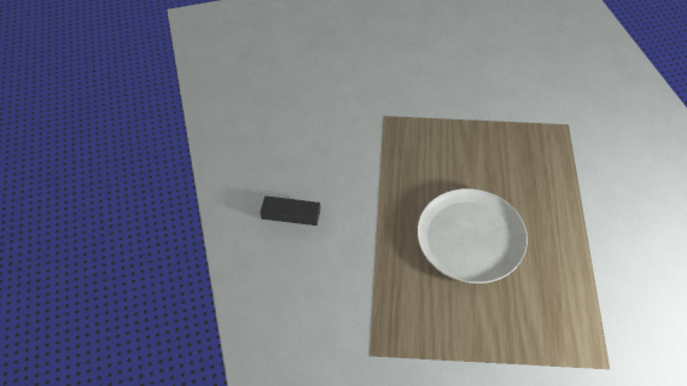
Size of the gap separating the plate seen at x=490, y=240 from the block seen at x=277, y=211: 8 in
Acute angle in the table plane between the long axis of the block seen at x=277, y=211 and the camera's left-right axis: 9 deg
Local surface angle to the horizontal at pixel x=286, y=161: 0 deg
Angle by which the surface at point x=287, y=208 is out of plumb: 90 deg
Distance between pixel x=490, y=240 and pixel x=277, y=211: 16 in
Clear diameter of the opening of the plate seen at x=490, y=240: 8 in
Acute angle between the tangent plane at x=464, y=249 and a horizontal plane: 0 deg
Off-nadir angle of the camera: 35 deg
